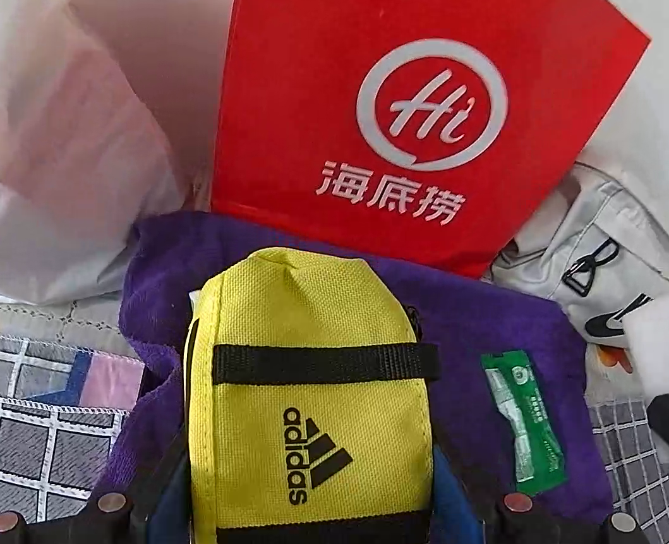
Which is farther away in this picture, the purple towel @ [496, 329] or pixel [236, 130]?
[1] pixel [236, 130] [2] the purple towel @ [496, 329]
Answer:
[2]
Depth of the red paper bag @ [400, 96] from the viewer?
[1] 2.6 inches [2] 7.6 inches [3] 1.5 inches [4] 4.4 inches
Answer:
[2]
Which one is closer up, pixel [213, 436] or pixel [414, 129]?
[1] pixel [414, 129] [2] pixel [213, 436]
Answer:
[2]
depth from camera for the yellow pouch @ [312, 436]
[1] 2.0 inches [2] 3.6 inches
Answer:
[2]
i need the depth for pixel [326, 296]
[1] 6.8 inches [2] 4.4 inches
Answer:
[2]
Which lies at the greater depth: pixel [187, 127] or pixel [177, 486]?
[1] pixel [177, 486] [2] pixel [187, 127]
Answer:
[2]
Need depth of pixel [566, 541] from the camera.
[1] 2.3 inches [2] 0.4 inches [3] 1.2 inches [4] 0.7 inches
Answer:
[1]
